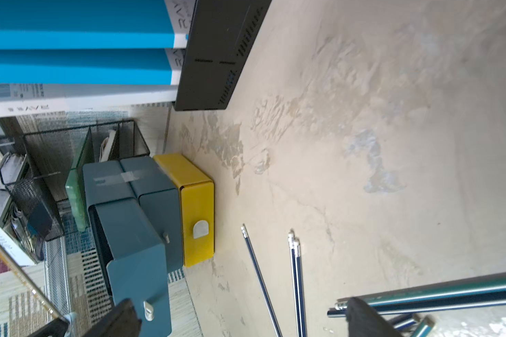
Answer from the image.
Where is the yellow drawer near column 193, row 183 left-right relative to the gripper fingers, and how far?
Around 10 centimetres to the left.
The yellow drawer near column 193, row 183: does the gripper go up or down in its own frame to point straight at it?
Move down.
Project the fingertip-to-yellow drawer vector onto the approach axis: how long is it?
That'd be 35 centimetres.
